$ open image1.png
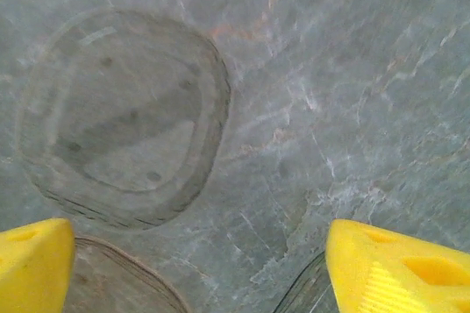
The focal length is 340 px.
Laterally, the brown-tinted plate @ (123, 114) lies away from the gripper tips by 54 millimetres left.
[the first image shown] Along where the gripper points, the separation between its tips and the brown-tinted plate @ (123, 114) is 148 millimetres.
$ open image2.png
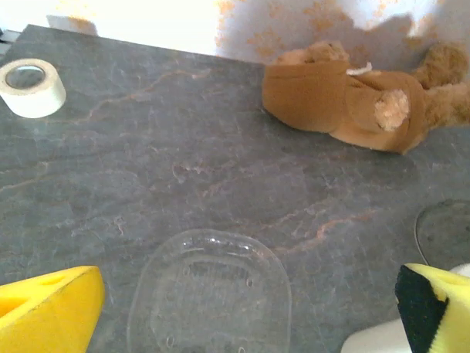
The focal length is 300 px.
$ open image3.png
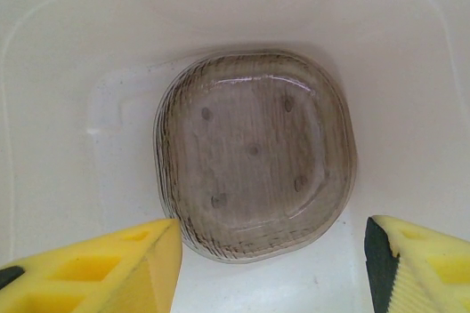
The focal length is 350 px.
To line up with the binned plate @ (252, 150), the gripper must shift left.
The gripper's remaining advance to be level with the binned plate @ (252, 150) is 155 millimetres.
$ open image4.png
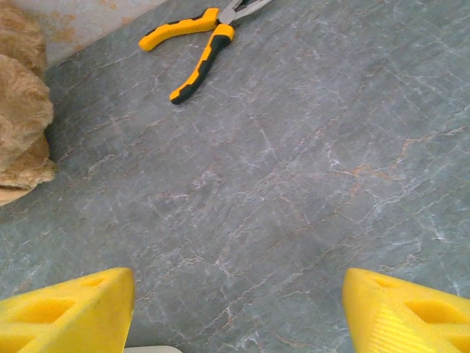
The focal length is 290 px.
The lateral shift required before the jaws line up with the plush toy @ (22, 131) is 183 millimetres left.
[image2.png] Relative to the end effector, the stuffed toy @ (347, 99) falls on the right.
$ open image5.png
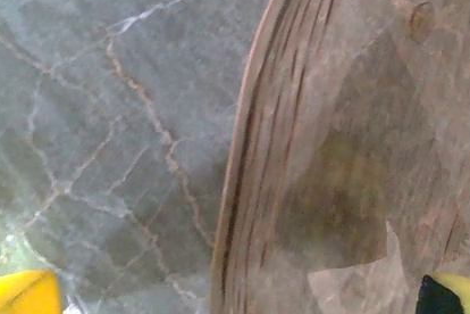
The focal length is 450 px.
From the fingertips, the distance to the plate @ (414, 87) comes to 60 millimetres.
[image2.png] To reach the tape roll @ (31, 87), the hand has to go left.
